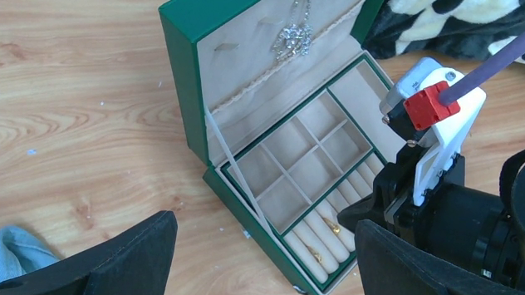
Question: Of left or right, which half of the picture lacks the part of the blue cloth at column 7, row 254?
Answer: right

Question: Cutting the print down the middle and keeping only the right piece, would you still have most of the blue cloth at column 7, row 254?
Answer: no

